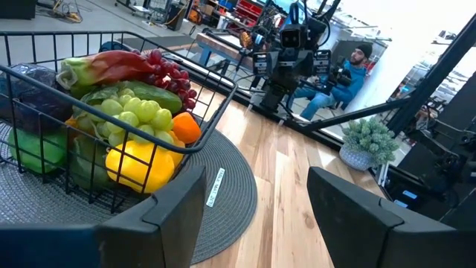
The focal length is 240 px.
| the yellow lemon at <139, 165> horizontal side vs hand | Left. |
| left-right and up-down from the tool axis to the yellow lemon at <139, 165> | 4 in to the left / 2 in down. |
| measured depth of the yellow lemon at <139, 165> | 9 in. |
